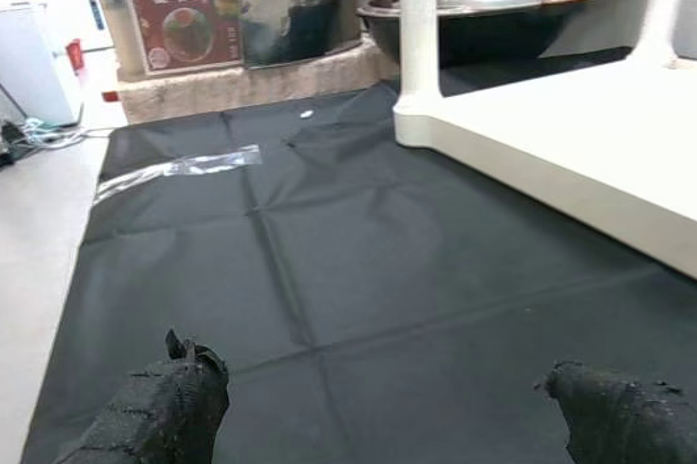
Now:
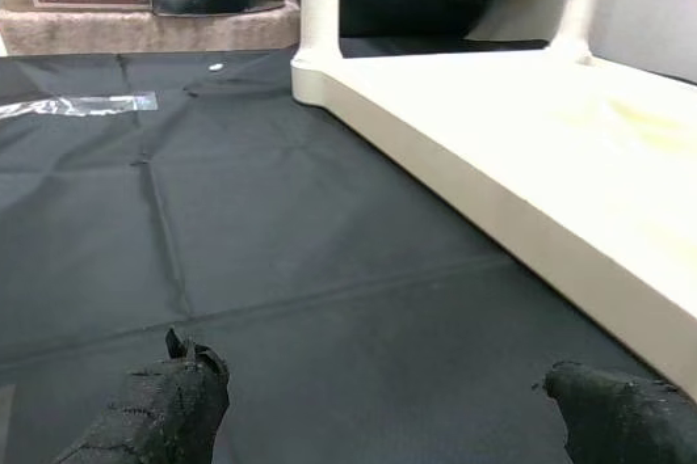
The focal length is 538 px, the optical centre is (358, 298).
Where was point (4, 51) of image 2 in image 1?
[124, 118]
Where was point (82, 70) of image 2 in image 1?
[193, 130]
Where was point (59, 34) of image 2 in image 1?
[167, 97]
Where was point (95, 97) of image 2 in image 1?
[209, 156]
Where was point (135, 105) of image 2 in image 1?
[243, 160]
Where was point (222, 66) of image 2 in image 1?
[312, 112]
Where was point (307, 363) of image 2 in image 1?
[418, 387]
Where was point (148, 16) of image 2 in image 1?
[241, 70]
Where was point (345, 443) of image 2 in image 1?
[459, 457]
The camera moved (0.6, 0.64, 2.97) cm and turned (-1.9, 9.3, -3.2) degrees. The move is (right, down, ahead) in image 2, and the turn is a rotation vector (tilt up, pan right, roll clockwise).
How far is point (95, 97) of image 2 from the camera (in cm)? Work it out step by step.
Same point in image 1: (209, 156)
Lens distortion: small
With the camera's turn undone = (209, 156) rotated by (1.9, -9.3, 3.2) degrees = (117, 116)
Parallax in x = 117 − 95 = 22 px
Pixels from centre = 117 − 358 = -241 px
Depth = (focal length × move right − pixels from centre × move ahead) ÷ parallax = (538 × 0.6 − (-241) × 2.97) ÷ 22 = (322.8 − (-715.77)) ÷ 22 = 1038.57 ÷ 22 = 47.2 cm
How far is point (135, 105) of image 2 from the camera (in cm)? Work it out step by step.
Same point in image 1: (243, 160)
Lens distortion: small
With the camera's turn undone = (243, 160) rotated by (1.9, -9.3, 3.2) degrees = (155, 124)
Parallax in x = 155 − 135 = 20 px
Pixels from centre = 155 − 358 = -203 px
Depth = (focal length × move right − pixels from centre × move ahead) ÷ parallax = (538 × 0.6 − (-203) × 2.97) ÷ 20 = (322.8 − (-602.91)) ÷ 20 = 925.71 ÷ 20 = 46.3 cm
